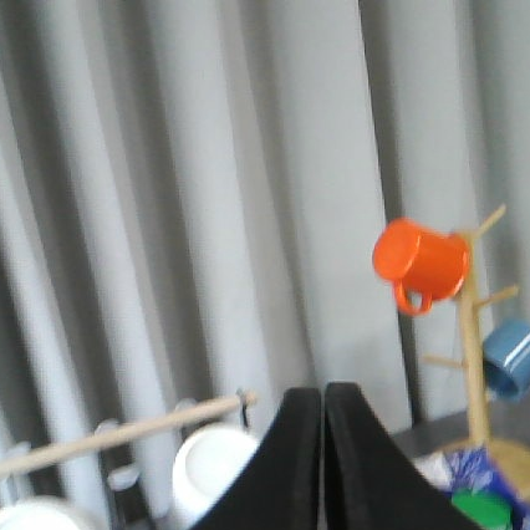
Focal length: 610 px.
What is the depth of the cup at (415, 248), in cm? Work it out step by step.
Real size ≈ 9.1 cm
Edges: (397, 219), (446, 297)
Apparent size = √((446 − 397)² + (297 − 219)²) = 92 px
Distance = focal length × real size ÷ apparent size = 610 × 9.1 ÷ 92 = 60.3 cm
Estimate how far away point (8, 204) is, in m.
0.57
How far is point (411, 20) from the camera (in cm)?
71.1
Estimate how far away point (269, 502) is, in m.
0.08
